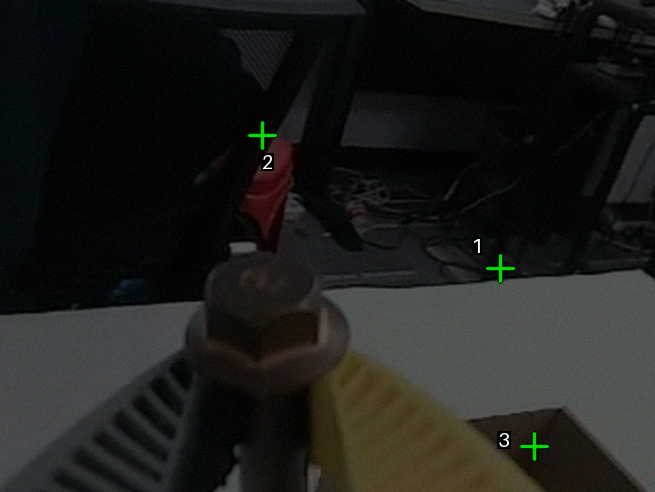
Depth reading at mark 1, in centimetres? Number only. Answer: 257.1
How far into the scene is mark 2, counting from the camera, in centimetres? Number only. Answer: 82.6
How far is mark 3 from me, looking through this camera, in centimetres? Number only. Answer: 50.9
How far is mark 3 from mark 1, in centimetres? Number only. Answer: 210.0
